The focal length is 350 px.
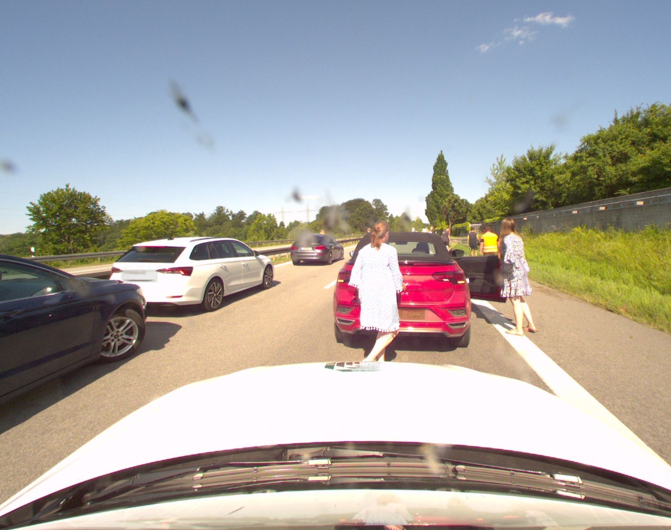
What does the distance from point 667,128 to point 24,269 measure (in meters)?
21.6

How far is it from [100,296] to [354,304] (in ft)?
9.36

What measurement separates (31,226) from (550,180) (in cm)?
4198

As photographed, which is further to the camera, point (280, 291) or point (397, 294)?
point (280, 291)

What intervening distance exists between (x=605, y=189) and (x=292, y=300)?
17461mm

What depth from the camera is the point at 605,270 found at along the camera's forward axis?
1107 cm

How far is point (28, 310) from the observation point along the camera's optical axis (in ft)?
10.3

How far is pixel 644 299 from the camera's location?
612cm

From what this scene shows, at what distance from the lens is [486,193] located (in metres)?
48.1

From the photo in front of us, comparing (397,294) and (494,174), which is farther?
(494,174)

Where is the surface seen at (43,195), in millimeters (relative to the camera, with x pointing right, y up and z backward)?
(-26043, 6176, -31481)

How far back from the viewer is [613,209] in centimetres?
1401

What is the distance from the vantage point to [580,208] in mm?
16609

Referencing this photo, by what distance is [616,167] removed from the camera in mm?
14929

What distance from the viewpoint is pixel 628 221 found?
13.5m

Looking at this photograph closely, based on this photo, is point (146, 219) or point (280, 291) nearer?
point (280, 291)

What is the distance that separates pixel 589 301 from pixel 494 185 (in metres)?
34.3

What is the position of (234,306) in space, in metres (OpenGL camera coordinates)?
(-2.13, -0.85, -7.54)

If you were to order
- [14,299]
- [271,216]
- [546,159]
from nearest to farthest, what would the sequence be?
[14,299] → [546,159] → [271,216]

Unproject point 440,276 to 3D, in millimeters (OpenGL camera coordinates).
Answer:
(1261, -123, -4129)

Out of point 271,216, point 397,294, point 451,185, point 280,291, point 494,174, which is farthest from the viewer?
point 271,216

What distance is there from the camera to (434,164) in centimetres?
5911

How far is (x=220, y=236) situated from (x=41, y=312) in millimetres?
4583
